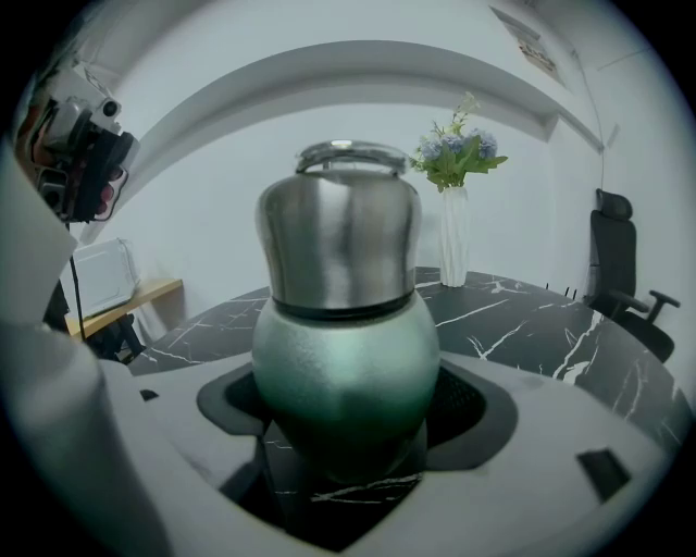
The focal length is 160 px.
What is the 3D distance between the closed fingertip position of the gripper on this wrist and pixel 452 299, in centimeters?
26.5

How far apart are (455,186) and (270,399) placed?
16.53 inches

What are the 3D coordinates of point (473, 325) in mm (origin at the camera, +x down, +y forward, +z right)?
(77, 196, 176)

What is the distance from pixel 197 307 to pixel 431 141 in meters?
1.15

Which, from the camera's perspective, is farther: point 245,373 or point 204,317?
point 204,317

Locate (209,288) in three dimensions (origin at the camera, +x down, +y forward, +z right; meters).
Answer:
(0.082, 0.653, -0.678)

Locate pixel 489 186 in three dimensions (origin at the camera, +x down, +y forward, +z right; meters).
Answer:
(-0.342, 0.495, 0.561)

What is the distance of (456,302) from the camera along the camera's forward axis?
267 mm

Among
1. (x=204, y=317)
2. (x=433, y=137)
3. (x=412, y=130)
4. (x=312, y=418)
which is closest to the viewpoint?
(x=312, y=418)

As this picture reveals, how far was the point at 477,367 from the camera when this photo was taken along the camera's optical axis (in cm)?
6.4

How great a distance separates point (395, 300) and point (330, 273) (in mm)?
30

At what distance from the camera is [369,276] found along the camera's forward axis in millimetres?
60

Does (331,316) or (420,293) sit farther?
(420,293)

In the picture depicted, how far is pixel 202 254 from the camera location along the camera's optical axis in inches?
24.05

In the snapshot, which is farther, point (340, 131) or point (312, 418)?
point (340, 131)

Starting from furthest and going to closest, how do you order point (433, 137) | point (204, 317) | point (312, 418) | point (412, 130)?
1. point (412, 130)
2. point (204, 317)
3. point (433, 137)
4. point (312, 418)

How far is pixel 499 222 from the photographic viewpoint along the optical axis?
52.6 cm

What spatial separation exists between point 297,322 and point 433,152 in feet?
1.16

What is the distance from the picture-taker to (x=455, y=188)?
28.5 cm

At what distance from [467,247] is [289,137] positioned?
0.67 meters

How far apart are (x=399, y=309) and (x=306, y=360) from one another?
0.140ft

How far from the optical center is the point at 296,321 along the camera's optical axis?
0.06 m

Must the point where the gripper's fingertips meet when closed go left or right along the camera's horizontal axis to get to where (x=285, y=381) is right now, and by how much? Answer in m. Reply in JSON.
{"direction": "left", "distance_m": 0.019}

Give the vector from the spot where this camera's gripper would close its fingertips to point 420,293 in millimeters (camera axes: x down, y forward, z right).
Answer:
(-9, 219, 154)

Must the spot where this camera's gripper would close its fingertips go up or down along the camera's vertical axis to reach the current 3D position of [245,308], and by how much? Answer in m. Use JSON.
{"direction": "down", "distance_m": 0.025}

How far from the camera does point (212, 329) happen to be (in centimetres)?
23.5

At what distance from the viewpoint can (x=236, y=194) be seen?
544mm
